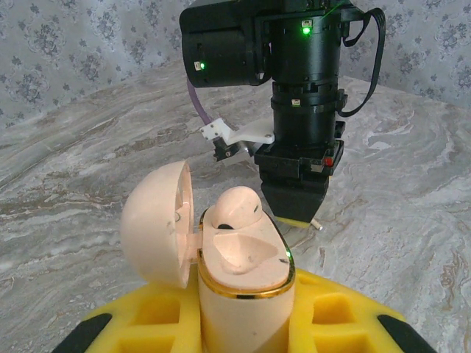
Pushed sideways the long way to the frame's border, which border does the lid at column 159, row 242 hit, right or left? right
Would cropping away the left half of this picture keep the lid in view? no
